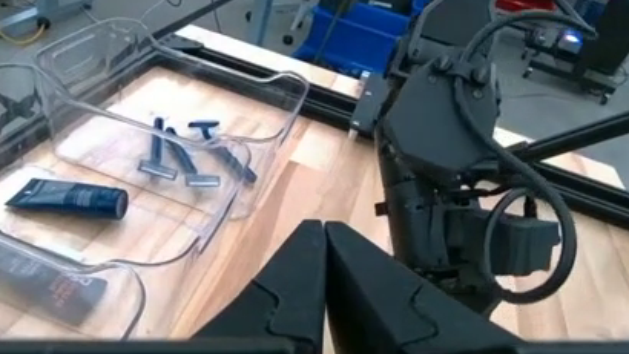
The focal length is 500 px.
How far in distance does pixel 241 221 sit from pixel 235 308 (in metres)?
0.440

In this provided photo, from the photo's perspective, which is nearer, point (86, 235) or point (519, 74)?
point (86, 235)

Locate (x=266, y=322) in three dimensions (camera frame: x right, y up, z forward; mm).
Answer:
(-6, -18, 63)

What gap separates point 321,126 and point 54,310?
1.406 feet

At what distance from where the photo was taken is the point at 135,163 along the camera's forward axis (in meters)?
0.527

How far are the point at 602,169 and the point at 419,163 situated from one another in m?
0.624

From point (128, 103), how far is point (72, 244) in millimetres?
254

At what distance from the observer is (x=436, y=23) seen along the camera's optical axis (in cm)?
38.3

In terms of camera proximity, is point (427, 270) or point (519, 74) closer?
point (427, 270)

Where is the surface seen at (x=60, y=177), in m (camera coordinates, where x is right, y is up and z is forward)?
(-0.256, 0.000, 0.482)

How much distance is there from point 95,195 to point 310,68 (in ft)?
1.609

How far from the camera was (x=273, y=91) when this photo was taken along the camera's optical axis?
70.9 centimetres

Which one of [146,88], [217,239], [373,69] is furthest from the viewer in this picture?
[373,69]

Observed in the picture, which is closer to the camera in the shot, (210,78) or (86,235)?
(86,235)

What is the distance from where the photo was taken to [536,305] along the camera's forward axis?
1.691 ft

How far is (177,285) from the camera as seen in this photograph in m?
0.418

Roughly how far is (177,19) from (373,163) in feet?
8.825

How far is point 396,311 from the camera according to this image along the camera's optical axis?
68 millimetres

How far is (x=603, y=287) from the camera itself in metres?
0.570

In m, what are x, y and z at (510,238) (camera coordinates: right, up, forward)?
(0.124, -0.039, 0.327)

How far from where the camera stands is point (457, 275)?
0.358 meters

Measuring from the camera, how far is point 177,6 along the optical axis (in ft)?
10.275

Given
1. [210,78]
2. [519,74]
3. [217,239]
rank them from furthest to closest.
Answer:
[519,74] → [210,78] → [217,239]
